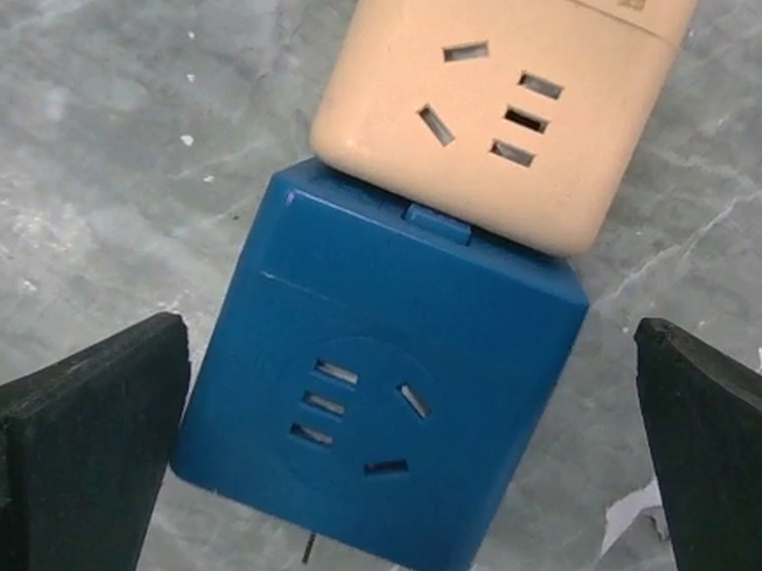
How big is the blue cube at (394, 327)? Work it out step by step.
True size ~ 6.0 cm
Opposite edges: (312, 530), (441, 215)
Size in pixels = sqrt((441 - 312)**2 + (530 - 215)**2) = 340 px
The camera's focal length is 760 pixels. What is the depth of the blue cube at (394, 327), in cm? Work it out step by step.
Depth = focal length * true size / size in pixels = 760 * 6.0 / 340 = 13.4 cm
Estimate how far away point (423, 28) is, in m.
0.131
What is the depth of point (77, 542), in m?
0.104
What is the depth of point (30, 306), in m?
0.192
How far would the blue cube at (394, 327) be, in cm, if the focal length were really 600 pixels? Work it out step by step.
Depth = focal length * true size / size in pixels = 600 * 6.0 / 340 = 10.6 cm
